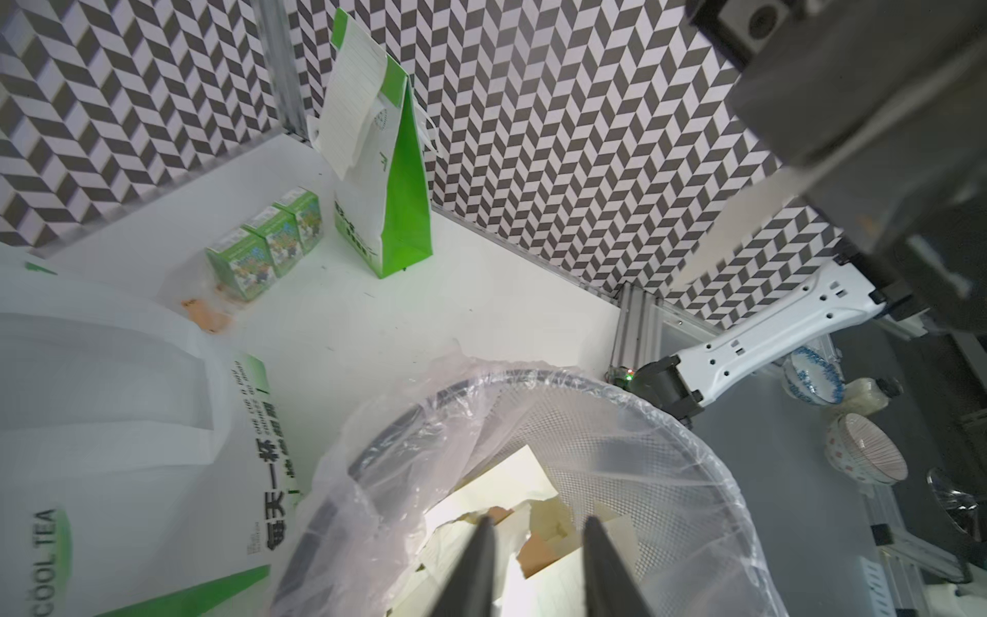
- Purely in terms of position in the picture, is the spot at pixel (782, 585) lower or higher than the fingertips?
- The spot at pixel (782, 585) is lower in the picture.
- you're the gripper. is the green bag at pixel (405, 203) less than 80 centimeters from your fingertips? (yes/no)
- Yes.
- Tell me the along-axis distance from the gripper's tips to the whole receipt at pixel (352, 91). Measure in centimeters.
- Around 38.2 centimeters forward.
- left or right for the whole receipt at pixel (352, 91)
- From what I can see, left.
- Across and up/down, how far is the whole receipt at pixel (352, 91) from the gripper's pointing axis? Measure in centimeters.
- The gripper should go 18.6 centimeters left and 13.6 centimeters up.
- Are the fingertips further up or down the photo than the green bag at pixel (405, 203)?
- In the photo, the fingertips appear further down.
